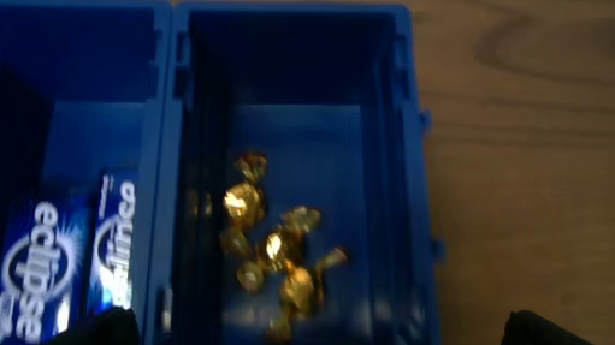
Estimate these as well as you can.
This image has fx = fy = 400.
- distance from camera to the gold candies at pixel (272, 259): 0.21m
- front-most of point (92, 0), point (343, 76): point (92, 0)
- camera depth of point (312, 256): 0.21m
